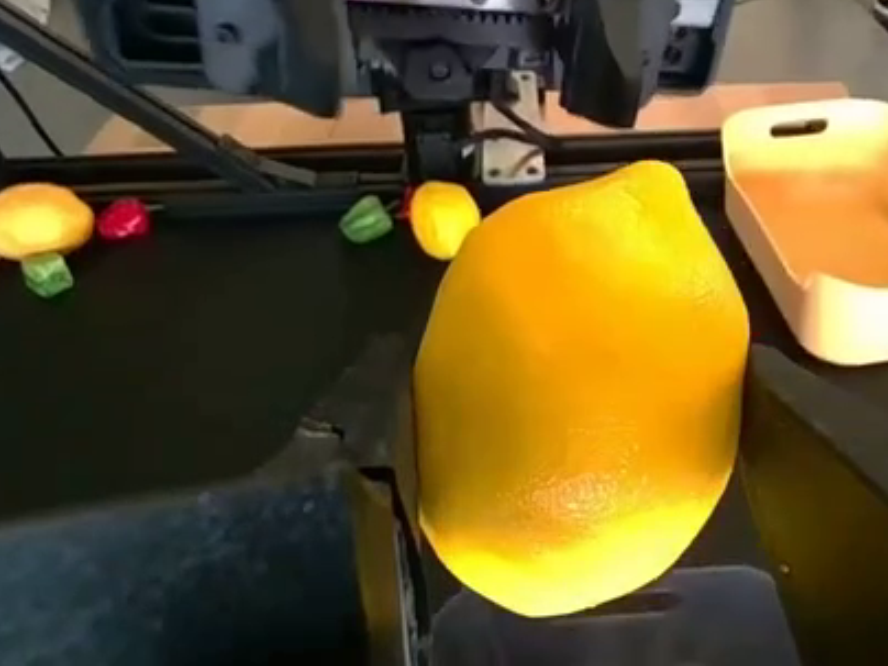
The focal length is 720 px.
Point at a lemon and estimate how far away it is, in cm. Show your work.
Location: (585, 339)
Edge pixels: (573, 184), (592, 606)
Span in the image = sqrt((592 - 573)^2 + (606 - 184)^2) = 422 px
Physical span: about 5.9 cm
Distance = focal length * physical span / span in the image = 720 * 5.9 / 422 = 10.1 cm
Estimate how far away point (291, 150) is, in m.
0.657
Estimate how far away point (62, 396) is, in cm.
44.8
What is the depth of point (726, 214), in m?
0.583
